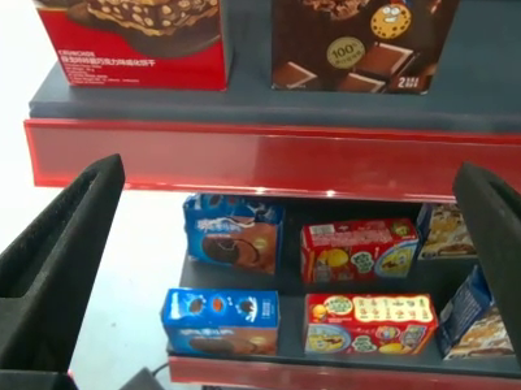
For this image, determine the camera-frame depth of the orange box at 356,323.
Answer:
About 49.8 cm.
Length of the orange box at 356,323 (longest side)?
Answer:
About 15.3 cm.
